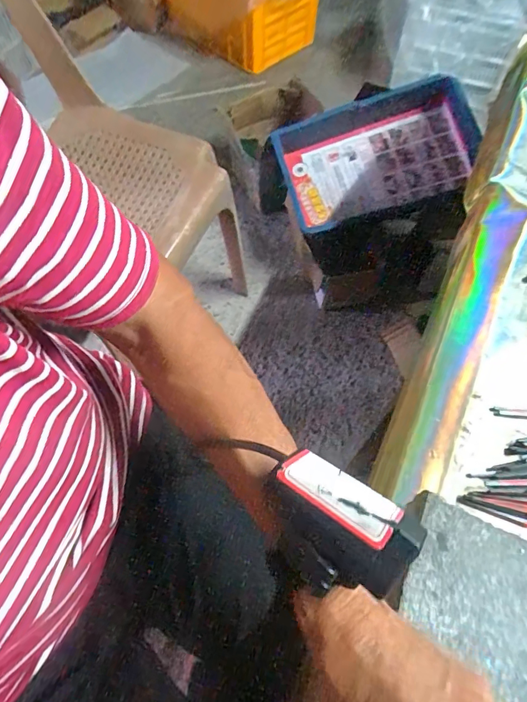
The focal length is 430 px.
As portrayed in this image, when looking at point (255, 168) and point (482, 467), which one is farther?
point (255, 168)

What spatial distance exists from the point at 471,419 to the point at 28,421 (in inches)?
13.27

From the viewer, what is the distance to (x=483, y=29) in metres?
1.130

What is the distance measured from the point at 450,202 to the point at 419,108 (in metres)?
0.233

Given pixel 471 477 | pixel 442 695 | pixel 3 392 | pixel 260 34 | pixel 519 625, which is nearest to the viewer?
pixel 442 695

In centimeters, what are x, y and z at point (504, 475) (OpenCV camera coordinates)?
(19.2, 10.0, 34.0)

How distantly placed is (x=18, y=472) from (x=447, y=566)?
0.259 m

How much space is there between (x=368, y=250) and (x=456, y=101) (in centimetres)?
35.6

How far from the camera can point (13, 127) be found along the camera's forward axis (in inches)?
6.75

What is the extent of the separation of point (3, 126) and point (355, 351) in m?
0.872

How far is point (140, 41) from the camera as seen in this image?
147.5cm

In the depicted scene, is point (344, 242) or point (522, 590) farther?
point (344, 242)

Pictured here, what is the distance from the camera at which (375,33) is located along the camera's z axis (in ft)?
4.082

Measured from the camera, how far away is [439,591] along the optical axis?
0.869ft

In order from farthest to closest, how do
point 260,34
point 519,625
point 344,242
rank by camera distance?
point 260,34
point 344,242
point 519,625

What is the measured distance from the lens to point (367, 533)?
7.08 inches

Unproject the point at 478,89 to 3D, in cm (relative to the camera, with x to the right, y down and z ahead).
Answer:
(66.7, -81.4, 132.3)

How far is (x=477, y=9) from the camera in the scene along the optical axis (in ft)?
3.483

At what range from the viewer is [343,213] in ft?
3.168

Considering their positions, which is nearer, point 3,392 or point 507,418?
point 3,392

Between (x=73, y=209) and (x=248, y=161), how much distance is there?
3.113ft

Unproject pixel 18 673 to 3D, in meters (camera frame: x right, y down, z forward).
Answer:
(-0.150, 0.197, 0.260)

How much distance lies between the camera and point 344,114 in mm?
1005
